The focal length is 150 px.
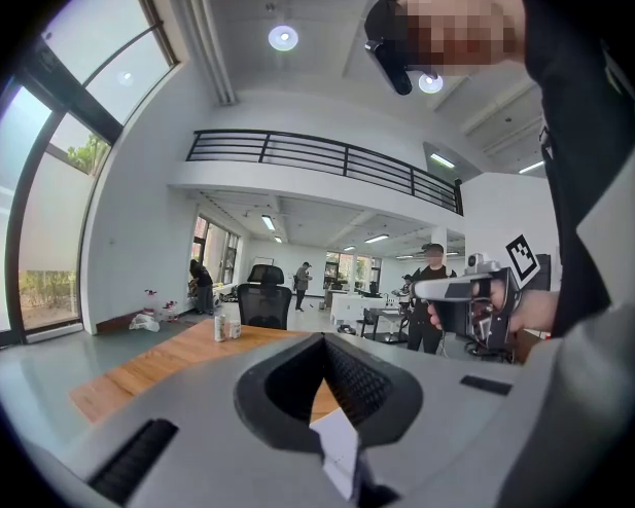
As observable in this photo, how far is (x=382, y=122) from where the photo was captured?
9.722 feet

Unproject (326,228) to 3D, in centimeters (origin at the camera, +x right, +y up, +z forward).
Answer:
(28.8, 78.7, 479.7)

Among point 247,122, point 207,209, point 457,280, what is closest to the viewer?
point 457,280

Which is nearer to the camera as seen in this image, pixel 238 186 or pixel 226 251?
pixel 238 186

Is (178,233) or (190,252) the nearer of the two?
(178,233)

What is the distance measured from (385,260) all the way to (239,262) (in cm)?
547.1

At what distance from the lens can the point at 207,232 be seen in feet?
13.633

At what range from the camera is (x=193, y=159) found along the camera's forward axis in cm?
237.0

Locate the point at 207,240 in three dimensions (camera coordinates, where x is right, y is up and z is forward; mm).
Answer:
(-3386, 436, 4227)

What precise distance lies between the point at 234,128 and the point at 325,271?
5049 mm

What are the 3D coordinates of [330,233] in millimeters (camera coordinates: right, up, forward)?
(445, 669, 5132)

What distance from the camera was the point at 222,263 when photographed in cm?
547.5

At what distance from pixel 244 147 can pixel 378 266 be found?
524.9 centimetres

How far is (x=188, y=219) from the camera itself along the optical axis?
2928mm

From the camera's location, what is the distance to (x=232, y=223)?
17.145 feet

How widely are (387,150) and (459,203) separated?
85.05 inches

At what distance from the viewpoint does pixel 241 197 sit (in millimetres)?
3318

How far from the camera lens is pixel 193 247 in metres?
3.597

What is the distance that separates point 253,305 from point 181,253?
284.4 cm

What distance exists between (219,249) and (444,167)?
311.36 inches

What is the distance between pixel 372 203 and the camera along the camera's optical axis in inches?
99.77

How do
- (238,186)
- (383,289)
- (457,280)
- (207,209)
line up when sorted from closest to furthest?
1. (457,280)
2. (238,186)
3. (207,209)
4. (383,289)

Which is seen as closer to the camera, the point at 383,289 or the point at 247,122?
the point at 247,122
